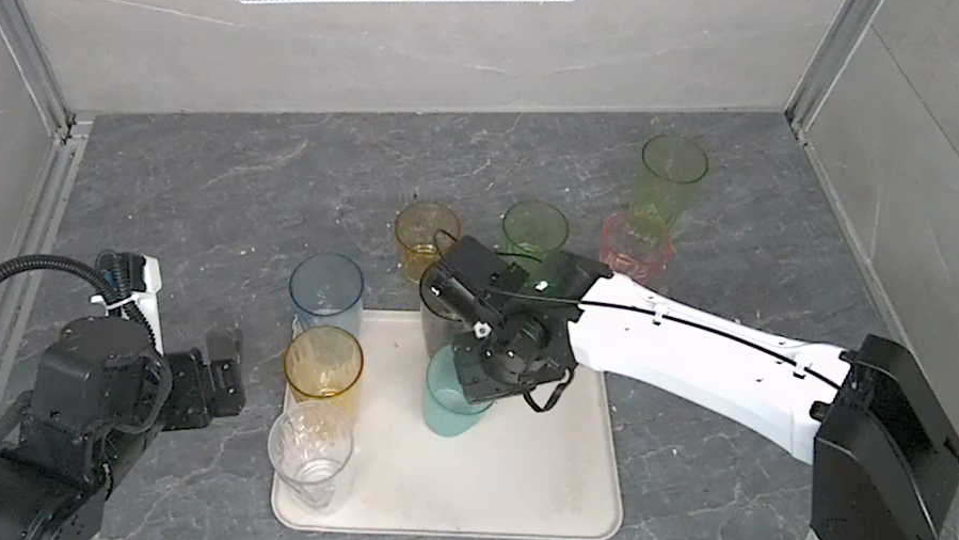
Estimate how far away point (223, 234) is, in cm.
109.3
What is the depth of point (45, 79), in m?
1.188
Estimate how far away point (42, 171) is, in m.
1.239
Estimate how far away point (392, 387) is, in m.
0.941
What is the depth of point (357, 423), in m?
0.921
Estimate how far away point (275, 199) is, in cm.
113.1
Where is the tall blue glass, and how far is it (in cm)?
(328, 280), 87.4 cm
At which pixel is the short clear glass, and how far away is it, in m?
(309, 460), 0.878 m
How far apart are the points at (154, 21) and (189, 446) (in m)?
0.600
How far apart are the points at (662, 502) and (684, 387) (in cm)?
39.1
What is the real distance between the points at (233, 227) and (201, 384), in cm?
50.8
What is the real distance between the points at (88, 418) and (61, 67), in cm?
85.5
